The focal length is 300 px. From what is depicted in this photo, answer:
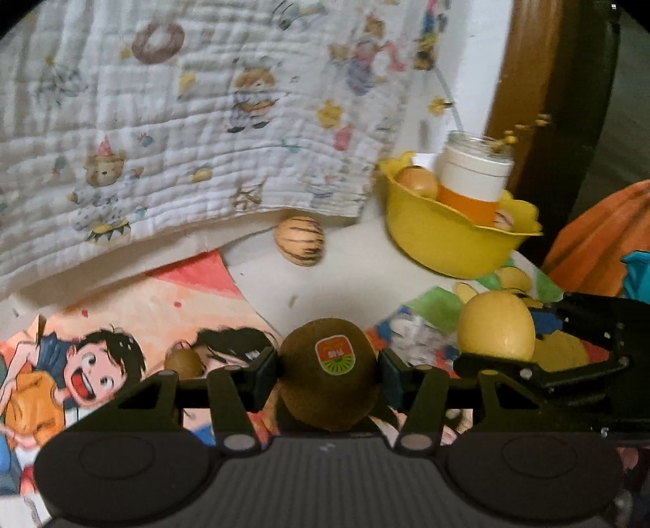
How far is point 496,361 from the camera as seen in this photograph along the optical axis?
148mm

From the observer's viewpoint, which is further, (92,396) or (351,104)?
(351,104)

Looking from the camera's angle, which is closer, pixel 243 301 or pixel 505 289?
pixel 243 301

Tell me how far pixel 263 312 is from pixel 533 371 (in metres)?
0.219

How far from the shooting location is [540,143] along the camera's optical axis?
14.44 inches

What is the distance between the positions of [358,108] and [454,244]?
6.68 inches

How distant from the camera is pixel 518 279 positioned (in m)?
0.369

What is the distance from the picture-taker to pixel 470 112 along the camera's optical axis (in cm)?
39.1

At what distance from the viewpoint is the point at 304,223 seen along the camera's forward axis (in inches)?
12.03

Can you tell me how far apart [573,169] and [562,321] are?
50.3 centimetres

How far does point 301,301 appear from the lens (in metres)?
0.288

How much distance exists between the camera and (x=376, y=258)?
1.184ft

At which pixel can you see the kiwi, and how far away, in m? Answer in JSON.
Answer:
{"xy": [328, 376], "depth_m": 0.140}

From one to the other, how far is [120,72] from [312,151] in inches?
7.21

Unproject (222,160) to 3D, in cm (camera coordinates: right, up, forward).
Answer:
(-8.4, 9.6, 21.5)

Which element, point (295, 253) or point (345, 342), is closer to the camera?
point (345, 342)

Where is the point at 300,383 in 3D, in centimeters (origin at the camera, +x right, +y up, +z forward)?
(-1.4, -5.1, 14.4)

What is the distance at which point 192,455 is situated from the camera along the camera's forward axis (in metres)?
0.050
